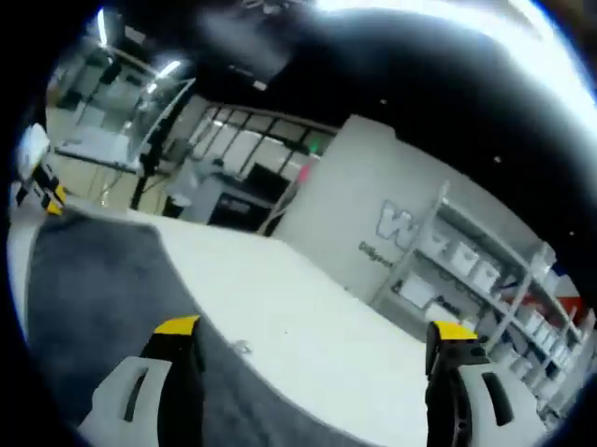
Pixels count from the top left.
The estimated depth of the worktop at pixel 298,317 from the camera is 0.46 m.
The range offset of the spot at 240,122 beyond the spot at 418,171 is 2.37 m.
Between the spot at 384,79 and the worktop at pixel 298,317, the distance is 2.59 m.
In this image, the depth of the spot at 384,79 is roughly 1.76 m.
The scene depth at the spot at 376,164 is 2.55 m.
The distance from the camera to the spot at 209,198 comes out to 2.06 m.
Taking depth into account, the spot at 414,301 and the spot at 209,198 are 2.56 m apart.
